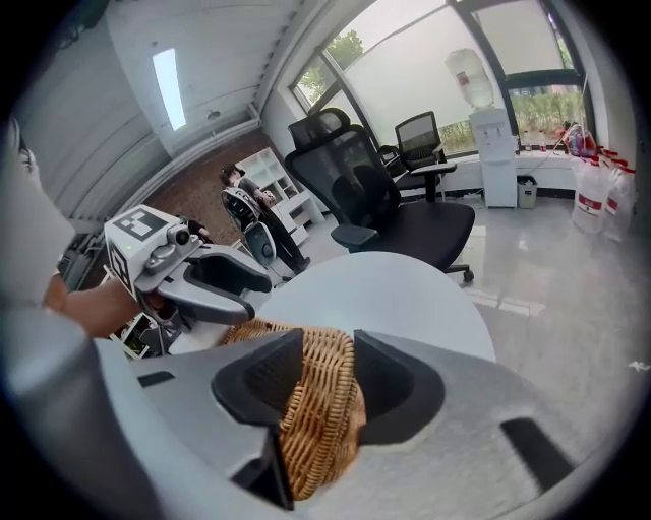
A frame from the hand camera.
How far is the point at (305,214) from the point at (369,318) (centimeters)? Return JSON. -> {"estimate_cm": 361.7}
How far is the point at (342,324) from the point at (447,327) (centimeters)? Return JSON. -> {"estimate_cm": 16.9}
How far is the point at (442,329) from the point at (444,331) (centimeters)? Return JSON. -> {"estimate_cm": 0.3}
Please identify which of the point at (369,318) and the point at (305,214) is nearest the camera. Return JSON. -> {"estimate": "point at (369,318)"}
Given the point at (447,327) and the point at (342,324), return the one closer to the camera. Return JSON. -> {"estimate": "point at (447,327)"}
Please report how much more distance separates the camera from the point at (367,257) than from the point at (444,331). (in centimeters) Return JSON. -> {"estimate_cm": 20.4}
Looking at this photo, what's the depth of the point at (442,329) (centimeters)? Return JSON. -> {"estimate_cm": 16.2}
